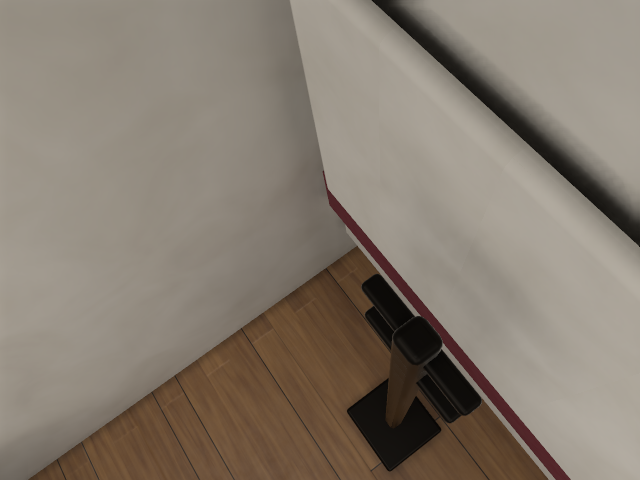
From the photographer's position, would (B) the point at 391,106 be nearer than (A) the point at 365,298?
Yes

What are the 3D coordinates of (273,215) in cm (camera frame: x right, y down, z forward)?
(-17.0, -8.9, 191.8)

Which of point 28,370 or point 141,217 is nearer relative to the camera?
point 141,217

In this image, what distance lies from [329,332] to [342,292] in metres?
0.211

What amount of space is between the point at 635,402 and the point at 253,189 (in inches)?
47.79

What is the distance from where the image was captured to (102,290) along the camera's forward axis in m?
1.623

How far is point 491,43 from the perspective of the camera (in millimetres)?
723

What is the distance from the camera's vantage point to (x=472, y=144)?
29.32 inches

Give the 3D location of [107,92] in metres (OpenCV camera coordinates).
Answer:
(-0.437, -0.304, 1.081)

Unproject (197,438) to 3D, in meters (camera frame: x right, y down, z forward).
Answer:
(-0.568, 0.920, 2.435)

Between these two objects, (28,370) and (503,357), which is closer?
(503,357)

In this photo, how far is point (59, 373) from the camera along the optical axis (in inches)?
73.19

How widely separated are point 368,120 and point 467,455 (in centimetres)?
179.8

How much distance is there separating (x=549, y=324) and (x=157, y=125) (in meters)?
0.940

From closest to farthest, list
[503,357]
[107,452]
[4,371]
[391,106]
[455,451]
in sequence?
1. [391,106]
2. [503,357]
3. [4,371]
4. [455,451]
5. [107,452]

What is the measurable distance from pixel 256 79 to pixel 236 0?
0.240 meters

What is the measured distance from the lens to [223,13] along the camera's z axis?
1104mm

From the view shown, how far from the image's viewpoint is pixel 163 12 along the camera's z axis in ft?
3.340

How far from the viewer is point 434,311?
1491mm

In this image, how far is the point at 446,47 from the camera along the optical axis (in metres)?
0.822

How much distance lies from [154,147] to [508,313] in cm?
89.4

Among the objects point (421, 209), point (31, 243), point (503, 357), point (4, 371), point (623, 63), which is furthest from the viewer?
point (4, 371)

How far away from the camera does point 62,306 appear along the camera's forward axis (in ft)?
5.120
